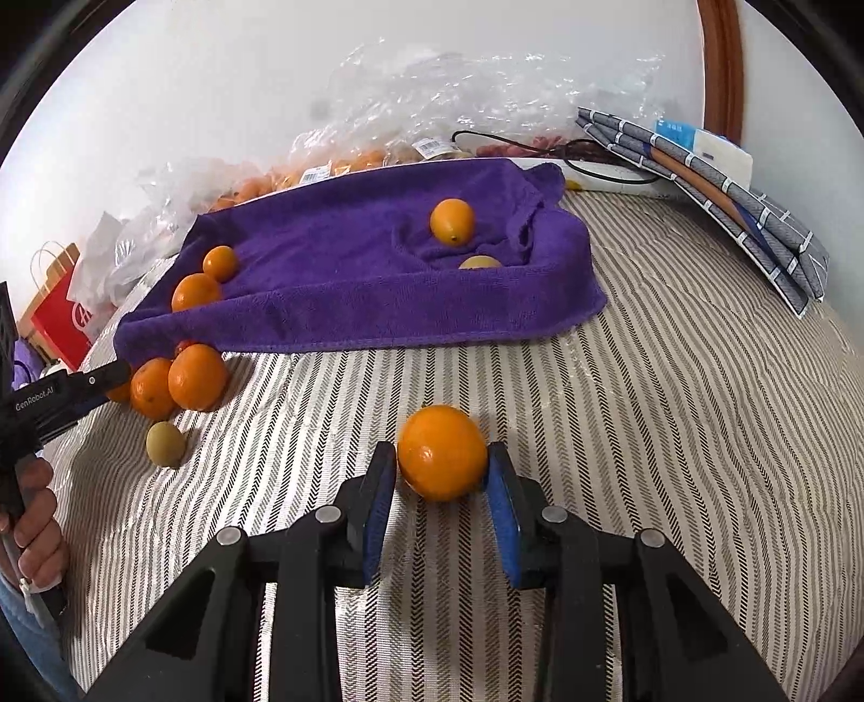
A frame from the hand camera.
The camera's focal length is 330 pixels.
Operator: How wide is the smooth round orange at (439, 447), so I know how far to open the claw? Use inches.
Robot: 1.2 inches
Operator: How far from the camera would you say the towel at (343, 264) is? Use inches.
Robot: 9.0 inches
Operator: I'd like the distance from the camera to the yellowish fruit at (166, 442). Use inches.
Robot: 5.2 inches
Operator: Find the real distance, not the image one, between the smooth round orange at (439, 447) and the yellowish fruit at (166, 442). Use inches.
Robot: 5.9 inches
